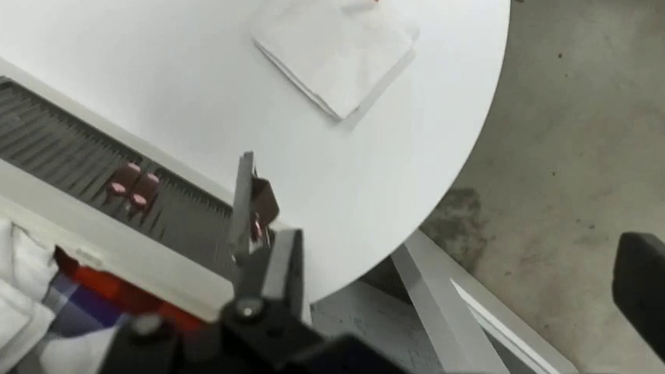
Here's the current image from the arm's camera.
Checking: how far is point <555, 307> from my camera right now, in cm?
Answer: 195.4 cm
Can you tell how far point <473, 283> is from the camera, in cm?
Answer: 173.8 cm
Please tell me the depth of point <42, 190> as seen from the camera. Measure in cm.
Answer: 52.1 cm
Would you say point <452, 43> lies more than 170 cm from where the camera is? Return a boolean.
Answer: false
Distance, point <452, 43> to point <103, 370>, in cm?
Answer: 74.4 cm
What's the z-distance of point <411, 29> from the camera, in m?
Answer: 0.759 m
